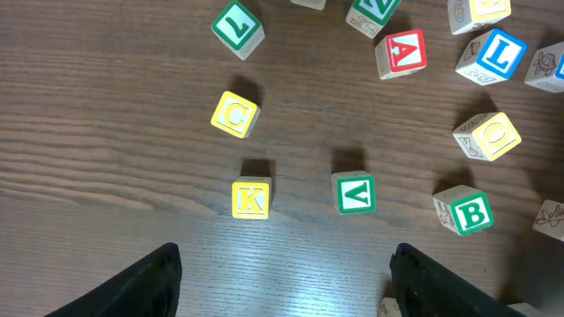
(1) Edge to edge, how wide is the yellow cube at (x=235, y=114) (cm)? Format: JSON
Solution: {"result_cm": 3.3}
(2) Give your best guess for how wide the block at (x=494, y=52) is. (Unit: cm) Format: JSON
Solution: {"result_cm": 4.0}
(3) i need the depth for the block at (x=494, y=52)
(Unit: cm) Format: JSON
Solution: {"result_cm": 22.0}
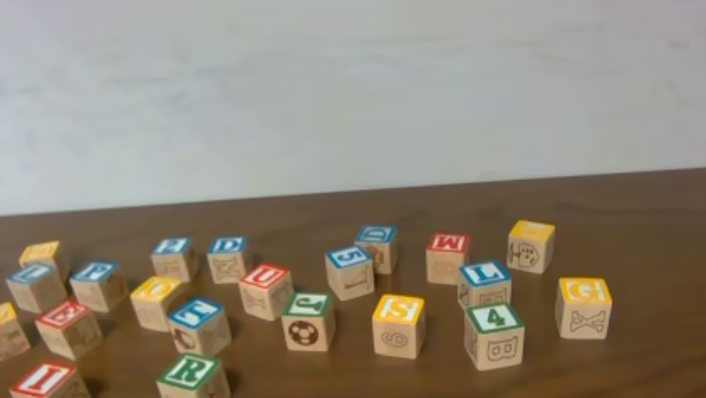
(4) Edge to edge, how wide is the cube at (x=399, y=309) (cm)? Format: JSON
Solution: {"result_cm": 3.6}
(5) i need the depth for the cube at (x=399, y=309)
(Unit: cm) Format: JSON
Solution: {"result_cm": 36.3}
